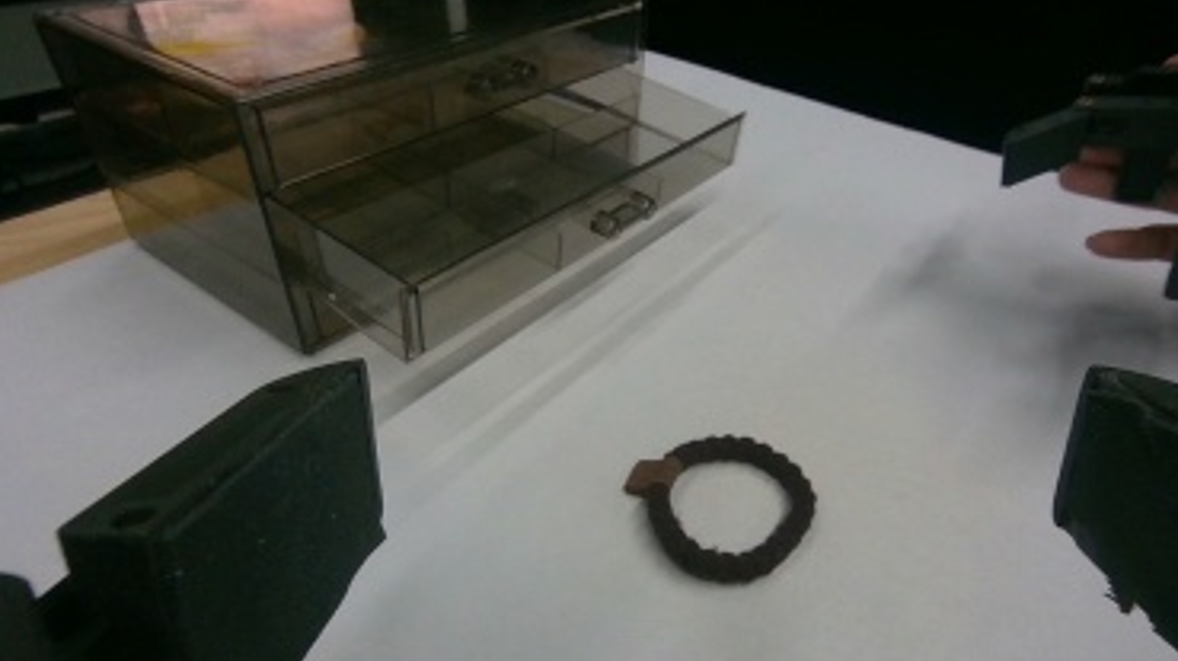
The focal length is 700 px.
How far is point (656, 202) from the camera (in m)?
0.33
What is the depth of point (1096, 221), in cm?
44.8
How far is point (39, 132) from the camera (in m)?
1.51
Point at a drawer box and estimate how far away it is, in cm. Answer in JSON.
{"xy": [384, 145], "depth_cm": 27.3}
